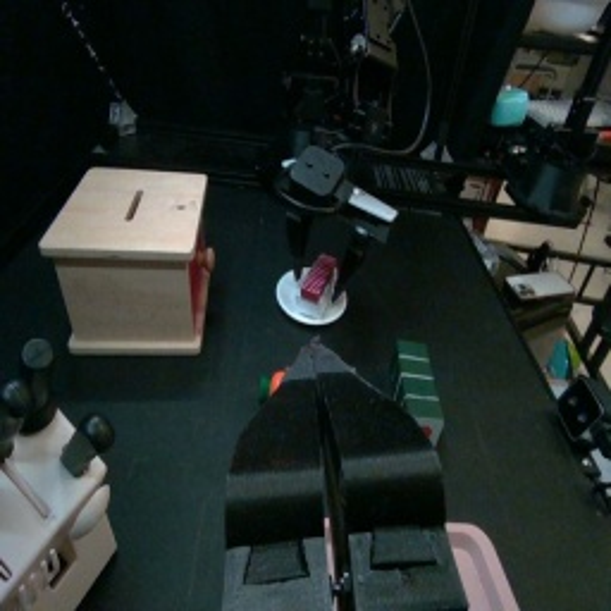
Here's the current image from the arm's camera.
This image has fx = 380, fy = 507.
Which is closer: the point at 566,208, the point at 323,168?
point at 323,168
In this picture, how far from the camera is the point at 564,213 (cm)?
78.0
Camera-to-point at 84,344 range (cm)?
47.6
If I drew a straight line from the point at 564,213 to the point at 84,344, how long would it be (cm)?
90.1
